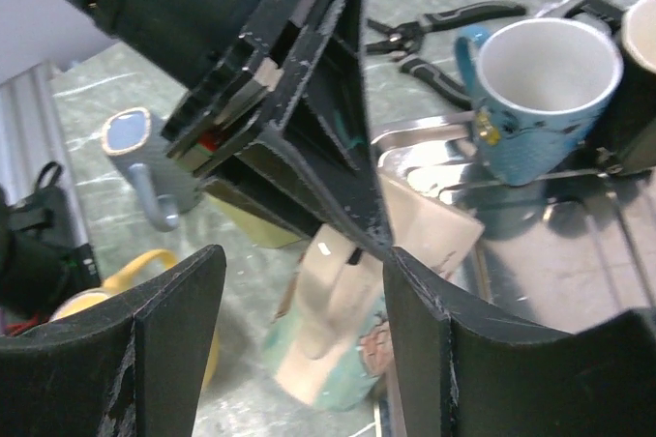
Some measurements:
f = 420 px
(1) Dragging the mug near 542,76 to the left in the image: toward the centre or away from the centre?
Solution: toward the centre
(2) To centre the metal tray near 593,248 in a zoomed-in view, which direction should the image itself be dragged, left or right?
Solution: left
